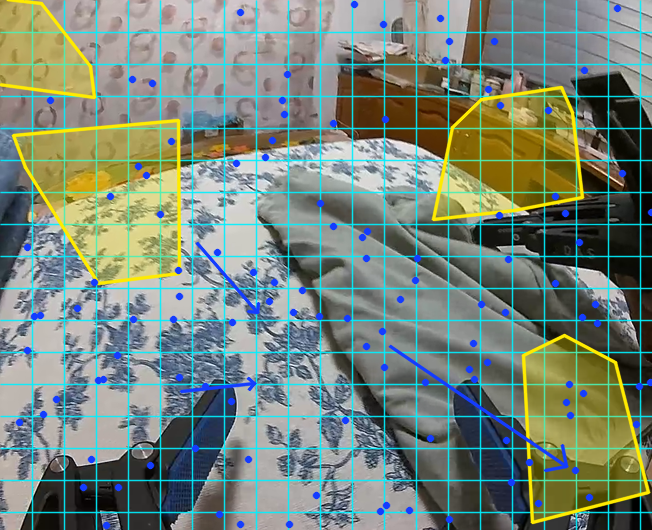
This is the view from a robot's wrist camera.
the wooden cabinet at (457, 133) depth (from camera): 134.1cm
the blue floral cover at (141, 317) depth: 16.9cm
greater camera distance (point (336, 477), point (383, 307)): Point (383, 307)
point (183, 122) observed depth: 169.5cm
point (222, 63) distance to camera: 159.7cm
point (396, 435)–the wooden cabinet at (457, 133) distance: 151.4cm
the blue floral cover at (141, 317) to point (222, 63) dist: 195.7cm
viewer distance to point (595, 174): 83.4cm
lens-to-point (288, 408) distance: 13.4cm
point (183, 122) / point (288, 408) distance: 200.4cm
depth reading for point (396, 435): 12.1cm
